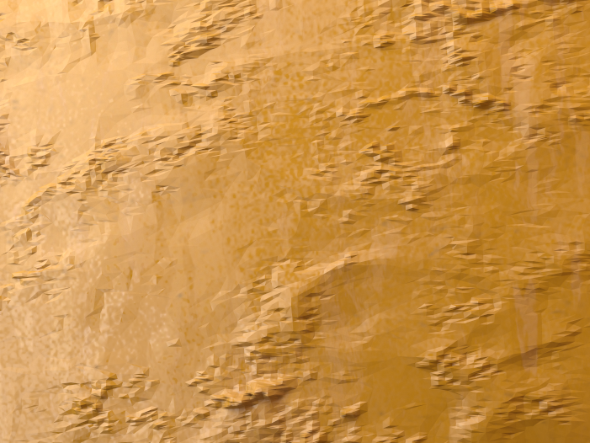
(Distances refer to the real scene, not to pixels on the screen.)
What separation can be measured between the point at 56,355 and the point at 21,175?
0.26 metres

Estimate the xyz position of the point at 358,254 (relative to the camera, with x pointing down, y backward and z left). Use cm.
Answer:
(4, -99, -9)

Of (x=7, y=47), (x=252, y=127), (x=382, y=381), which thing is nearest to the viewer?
(x=382, y=381)

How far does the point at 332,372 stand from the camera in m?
0.98

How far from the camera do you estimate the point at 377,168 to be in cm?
99

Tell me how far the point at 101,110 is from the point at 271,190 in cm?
28

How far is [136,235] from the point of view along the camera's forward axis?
3.55 feet

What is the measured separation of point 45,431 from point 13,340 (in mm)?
138

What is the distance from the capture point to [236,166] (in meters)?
1.05

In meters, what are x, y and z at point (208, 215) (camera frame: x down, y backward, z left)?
(-0.01, -1.06, 0.12)

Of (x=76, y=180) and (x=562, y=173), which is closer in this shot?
(x=562, y=173)

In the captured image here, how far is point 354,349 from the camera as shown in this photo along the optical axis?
0.97m

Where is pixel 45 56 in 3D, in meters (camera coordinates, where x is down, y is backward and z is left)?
(-0.23, -1.16, 0.35)

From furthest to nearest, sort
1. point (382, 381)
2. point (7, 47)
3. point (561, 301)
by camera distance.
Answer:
point (7, 47) > point (382, 381) > point (561, 301)

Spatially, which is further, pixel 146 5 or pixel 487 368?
pixel 146 5

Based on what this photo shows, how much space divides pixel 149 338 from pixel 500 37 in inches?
25.0

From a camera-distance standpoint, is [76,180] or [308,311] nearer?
[308,311]

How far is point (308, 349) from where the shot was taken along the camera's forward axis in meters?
0.99

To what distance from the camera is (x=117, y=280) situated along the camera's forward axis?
42.7 inches

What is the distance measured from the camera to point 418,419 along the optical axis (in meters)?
0.94

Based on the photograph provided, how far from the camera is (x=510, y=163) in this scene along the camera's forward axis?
94 cm

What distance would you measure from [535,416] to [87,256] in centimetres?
67

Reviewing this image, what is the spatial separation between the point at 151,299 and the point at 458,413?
461mm
